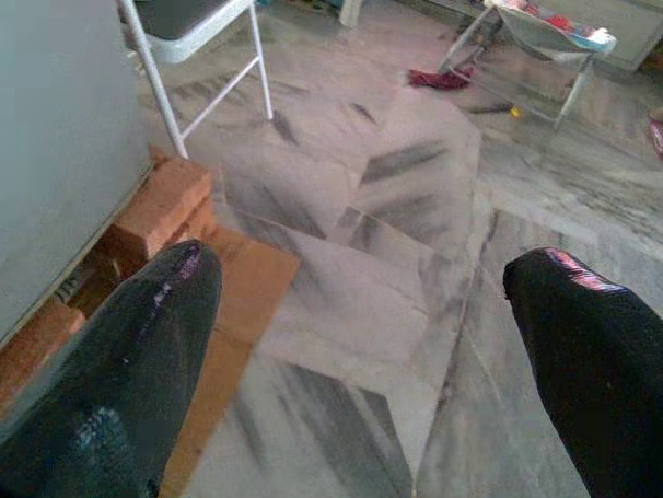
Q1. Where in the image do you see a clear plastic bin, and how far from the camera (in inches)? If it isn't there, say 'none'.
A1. none

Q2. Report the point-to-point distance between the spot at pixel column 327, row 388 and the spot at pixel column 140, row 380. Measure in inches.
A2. approximately 33.5 inches

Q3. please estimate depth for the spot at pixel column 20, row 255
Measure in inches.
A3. approximately 21.8 inches

